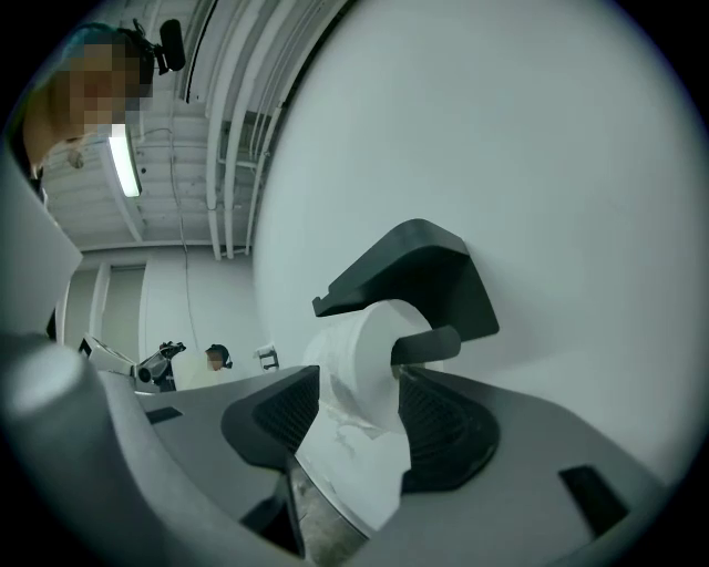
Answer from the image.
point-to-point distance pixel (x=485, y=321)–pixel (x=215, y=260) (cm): 241
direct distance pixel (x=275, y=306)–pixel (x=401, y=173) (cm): 83
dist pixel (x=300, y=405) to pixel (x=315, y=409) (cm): 2
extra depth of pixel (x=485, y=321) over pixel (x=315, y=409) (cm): 4
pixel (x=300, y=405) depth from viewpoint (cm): 8
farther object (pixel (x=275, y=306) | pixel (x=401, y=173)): pixel (x=275, y=306)
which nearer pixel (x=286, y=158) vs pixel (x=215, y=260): pixel (x=286, y=158)
